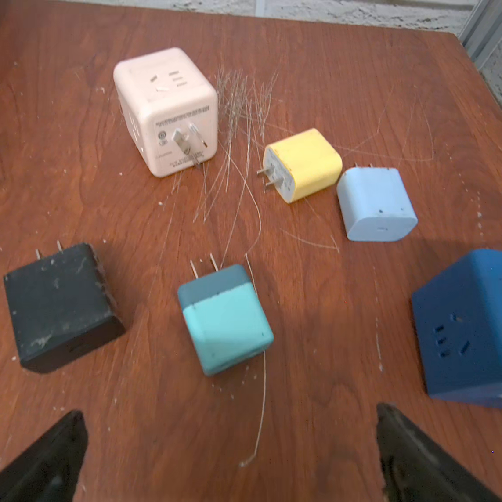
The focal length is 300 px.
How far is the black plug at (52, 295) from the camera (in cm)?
15.3
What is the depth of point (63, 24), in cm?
31.2
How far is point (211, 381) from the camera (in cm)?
16.1
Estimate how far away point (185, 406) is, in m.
0.155
